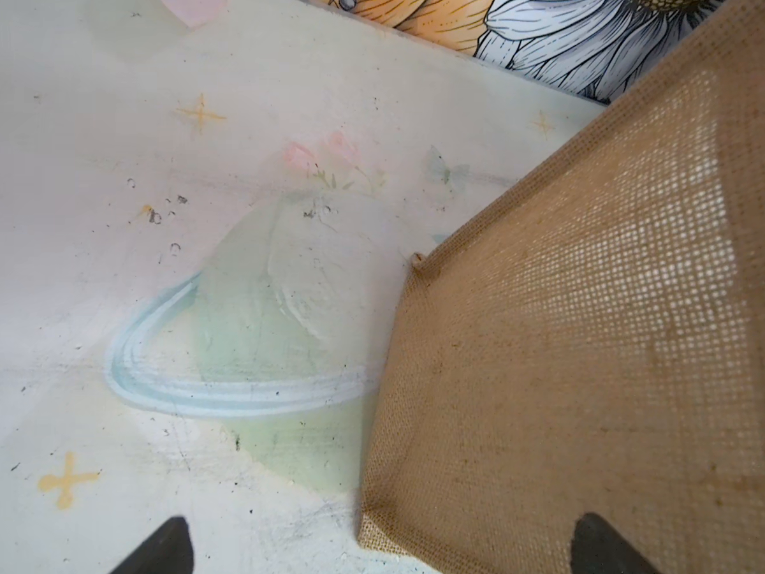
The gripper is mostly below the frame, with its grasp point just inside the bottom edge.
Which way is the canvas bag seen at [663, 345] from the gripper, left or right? right
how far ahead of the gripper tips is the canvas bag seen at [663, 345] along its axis 4.4 cm
